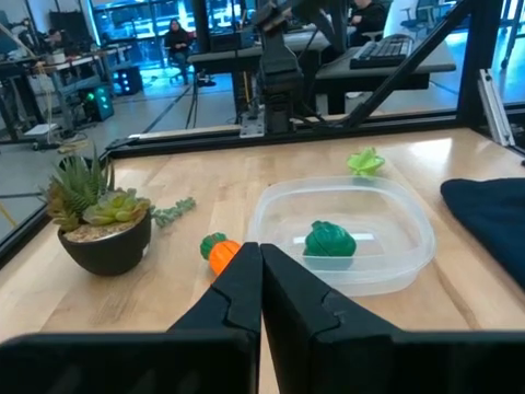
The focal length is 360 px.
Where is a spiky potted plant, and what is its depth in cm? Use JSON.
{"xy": [102, 215], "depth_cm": 37.7}
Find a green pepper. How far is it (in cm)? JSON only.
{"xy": [330, 242], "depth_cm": 32.6}
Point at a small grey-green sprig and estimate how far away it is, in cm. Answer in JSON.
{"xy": [167, 215], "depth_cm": 49.4}
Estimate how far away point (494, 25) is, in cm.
60.6
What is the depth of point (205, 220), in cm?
48.6
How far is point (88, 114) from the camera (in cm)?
462.3
